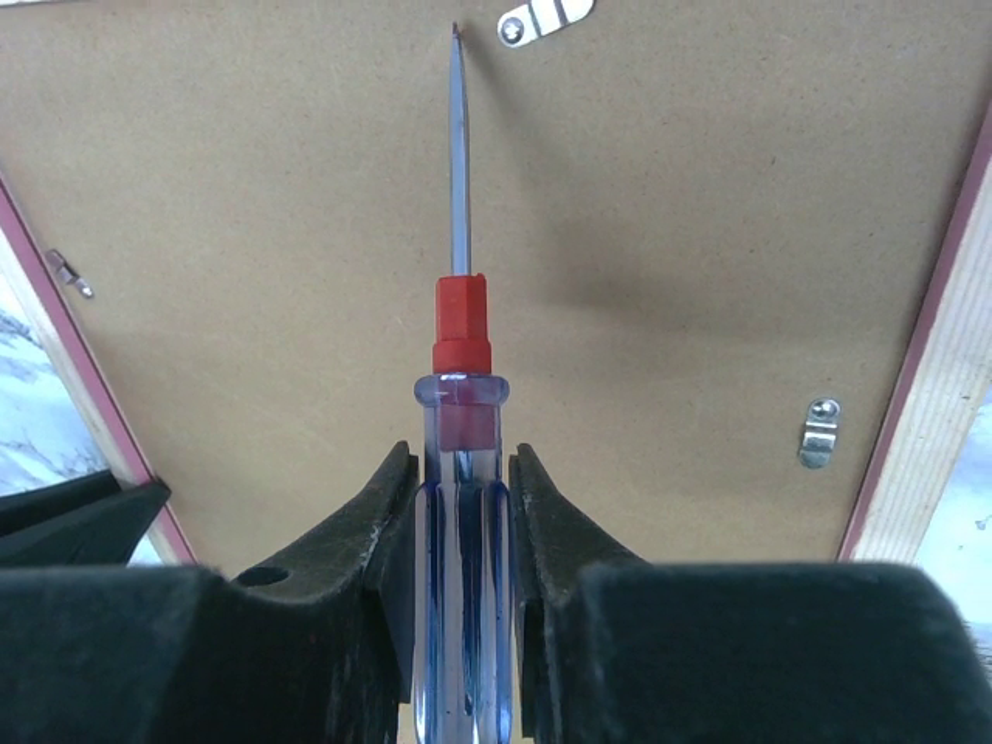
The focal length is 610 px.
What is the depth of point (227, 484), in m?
0.291
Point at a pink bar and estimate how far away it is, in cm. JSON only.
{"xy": [11, 225], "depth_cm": 23.3}
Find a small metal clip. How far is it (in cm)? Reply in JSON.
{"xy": [817, 445], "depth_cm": 17.3}
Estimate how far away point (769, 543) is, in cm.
19.9
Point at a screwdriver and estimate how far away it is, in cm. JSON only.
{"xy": [462, 585], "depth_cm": 12.1}
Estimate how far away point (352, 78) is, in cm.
16.3
